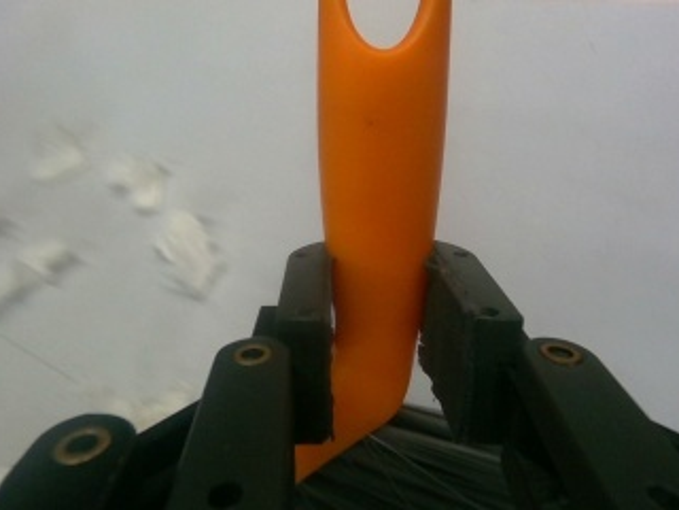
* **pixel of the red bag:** Red bag not visible.
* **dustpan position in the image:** Not in view.
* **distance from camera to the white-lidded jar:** Not found.
* **more remote of the point at x=376, y=158 and the point at x=153, y=304:** The point at x=153, y=304.
* **distance camera to the handle:** 88 mm.
